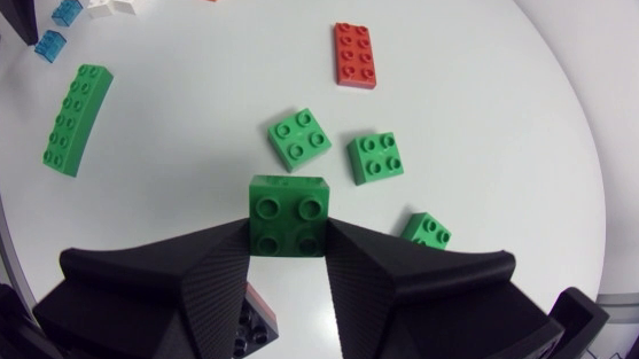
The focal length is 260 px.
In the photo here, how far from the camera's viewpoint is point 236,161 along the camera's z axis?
0.577ft

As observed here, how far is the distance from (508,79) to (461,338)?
0.357m

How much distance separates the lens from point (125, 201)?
153 mm

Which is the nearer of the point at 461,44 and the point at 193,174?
the point at 193,174

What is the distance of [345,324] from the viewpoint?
78 millimetres

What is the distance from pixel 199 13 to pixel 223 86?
0.091m

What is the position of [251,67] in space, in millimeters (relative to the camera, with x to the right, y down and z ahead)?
(-53, -89, 189)

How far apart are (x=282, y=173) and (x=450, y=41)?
24.4 cm

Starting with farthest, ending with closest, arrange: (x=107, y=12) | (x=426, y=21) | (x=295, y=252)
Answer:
(x=426, y=21) > (x=107, y=12) > (x=295, y=252)

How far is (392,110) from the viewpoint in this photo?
8.22 inches

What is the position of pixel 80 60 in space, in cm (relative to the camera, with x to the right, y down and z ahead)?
(-23.3, -11.3, 15.5)

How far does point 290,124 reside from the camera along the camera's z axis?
16.8 centimetres

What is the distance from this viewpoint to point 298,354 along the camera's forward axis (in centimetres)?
16.3

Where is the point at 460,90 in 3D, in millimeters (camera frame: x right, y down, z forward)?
(150, -88, 233)

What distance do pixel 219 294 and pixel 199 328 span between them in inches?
0.65

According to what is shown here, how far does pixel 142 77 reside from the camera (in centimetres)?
16.8

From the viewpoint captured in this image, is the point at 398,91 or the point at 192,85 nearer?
the point at 192,85

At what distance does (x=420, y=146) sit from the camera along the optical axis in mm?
209

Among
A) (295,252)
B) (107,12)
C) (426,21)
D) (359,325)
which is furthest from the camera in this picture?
(426,21)

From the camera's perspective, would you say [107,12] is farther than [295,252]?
Yes

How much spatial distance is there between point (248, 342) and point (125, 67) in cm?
23.4

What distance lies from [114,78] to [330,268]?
22.7cm

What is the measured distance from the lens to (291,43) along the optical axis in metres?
0.200
